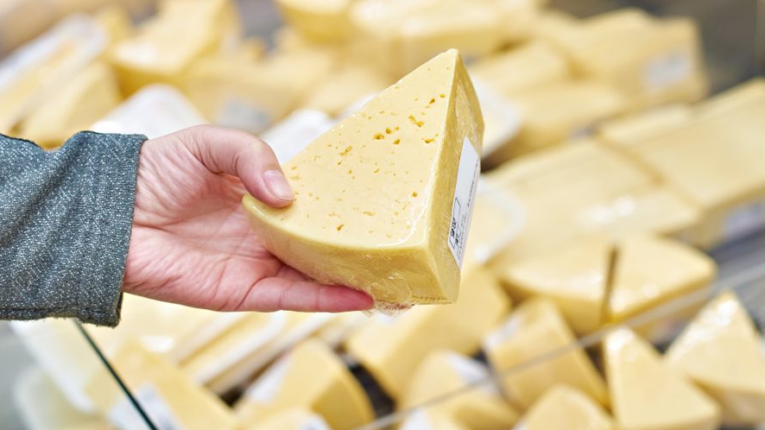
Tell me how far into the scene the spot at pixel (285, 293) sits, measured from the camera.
67.6 cm.
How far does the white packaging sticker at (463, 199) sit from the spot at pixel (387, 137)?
4.9 cm.
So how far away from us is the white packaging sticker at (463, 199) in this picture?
63.6 cm.
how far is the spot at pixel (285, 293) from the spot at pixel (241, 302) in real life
2.9 cm.
